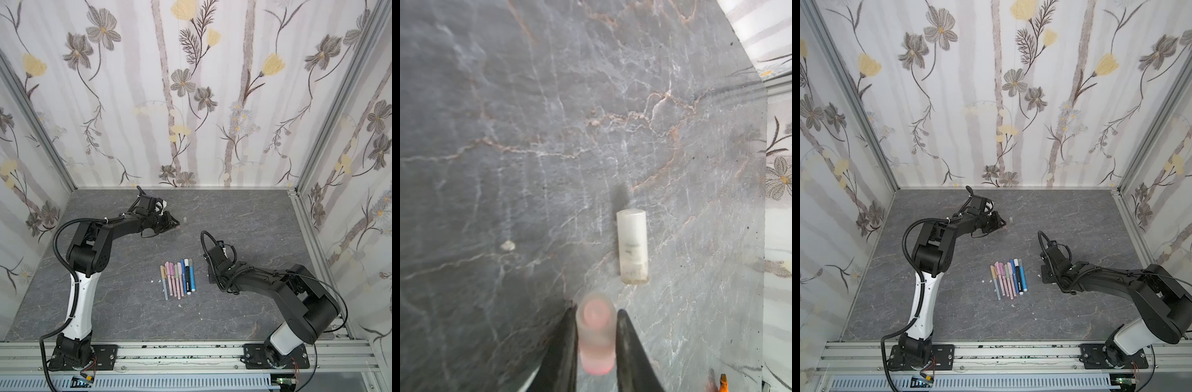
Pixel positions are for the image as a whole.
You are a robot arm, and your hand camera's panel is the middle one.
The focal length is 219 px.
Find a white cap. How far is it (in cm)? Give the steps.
Pixel: (631, 246)
Opposite edges: (631, 209), (634, 284)
Apparent size = √((634 − 631)² + (284 − 209)²) = 75 px
Physical size ≈ 3.7 cm
Depth = focal length × physical size / apparent size = 219 × 3.7 / 75 = 10.8 cm
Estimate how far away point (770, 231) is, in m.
0.564
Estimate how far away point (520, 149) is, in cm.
8.0
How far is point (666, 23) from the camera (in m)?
0.154
